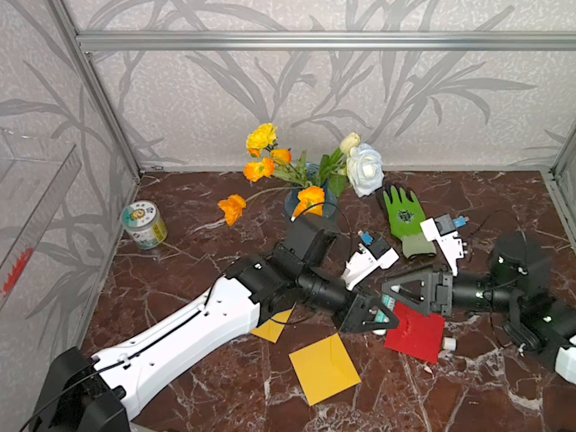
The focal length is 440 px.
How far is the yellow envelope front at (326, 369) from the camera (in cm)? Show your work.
Actual size ≈ 11.2 cm
Endpoints: (300, 380), (351, 358)
Apparent size = √((351 - 300)² + (380 - 358)²) = 56 px
Depth = focal length · actual size / apparent size = 440 · 11.2 / 56 = 88.0 cm
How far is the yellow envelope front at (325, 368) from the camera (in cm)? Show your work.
Actual size ≈ 10.7 cm
Endpoints: (314, 343), (336, 394)
Apparent size = √((336 - 314)² + (394 - 343)²) = 56 px
Depth = focal length · actual size / apparent size = 440 · 10.7 / 56 = 84.1 cm
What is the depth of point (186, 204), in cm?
115.7
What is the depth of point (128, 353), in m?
0.451
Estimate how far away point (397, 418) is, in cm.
82.4
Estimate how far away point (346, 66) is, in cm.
103.6
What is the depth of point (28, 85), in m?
0.851
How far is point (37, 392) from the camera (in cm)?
86.2
